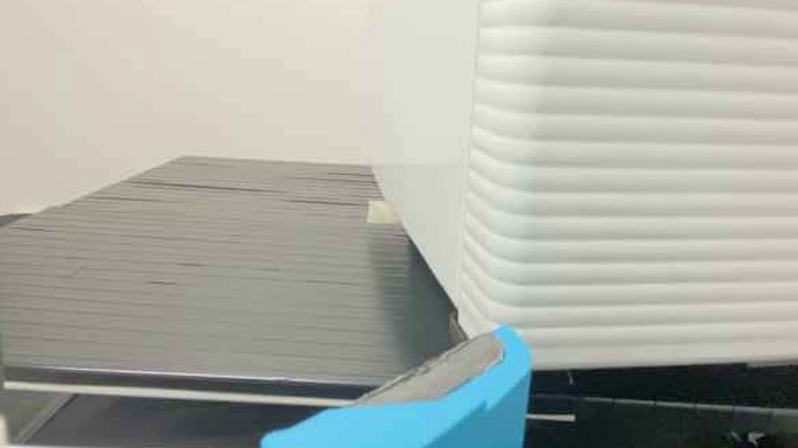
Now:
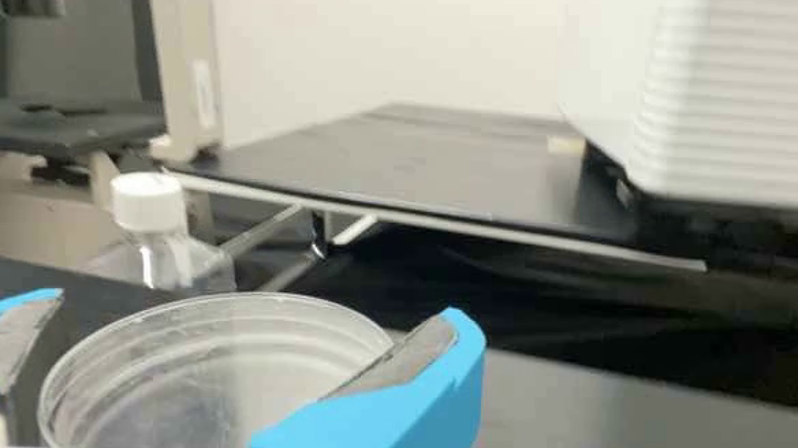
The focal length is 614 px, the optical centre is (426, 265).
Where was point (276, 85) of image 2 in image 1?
[30, 142]
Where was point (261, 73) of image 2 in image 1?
[8, 129]
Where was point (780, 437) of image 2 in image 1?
out of view
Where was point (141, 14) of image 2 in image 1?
out of view
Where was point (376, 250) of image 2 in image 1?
hidden
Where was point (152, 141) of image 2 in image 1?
out of view
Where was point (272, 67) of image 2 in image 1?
[21, 121]
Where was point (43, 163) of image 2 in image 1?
out of view
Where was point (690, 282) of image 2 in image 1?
hidden
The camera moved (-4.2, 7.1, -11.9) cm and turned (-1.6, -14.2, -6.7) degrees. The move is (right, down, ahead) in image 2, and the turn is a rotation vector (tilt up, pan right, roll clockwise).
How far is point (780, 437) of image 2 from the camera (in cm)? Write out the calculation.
In image 1: out of view, so can't triangulate
Depth by eye ≈ 20.2 cm
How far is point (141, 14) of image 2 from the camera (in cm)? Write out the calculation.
In image 1: out of view, so can't triangulate
Depth by eye ≈ 124.0 cm
